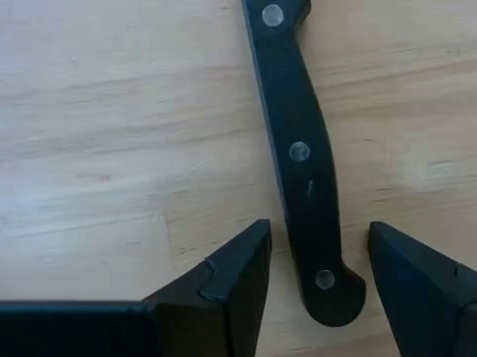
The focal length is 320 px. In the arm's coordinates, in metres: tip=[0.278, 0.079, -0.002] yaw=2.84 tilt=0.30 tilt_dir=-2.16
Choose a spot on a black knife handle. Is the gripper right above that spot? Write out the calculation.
Black knife handle: at (300, 171)
Spot straight below the gripper: (317, 238)
Error right in the image ≈ -0.008 m
Error up in the image ≈ 0.024 m
Image right, in the arm's axes = (cos(yaw), sin(yaw)) = (cos(2.84), sin(2.84)) = (-0.955, 0.297)
Image up, in the arm's axes = (-sin(yaw), cos(yaw)) = (-0.297, -0.955)
Move = error right × image right + error up × image up = -0.008 × (-0.955, 0.297) + 0.024 × (-0.297, -0.955) = (0.001, -0.025) m
Goal = tip + move = (0.278, 0.079) + (0.001, -0.025) = (0.279, 0.054) m
Length of the move = √(0.001² + (-0.025)²) = 0.025 m
Lined up (within 0.02 m)? 0.025 ≥ 0.02, so no
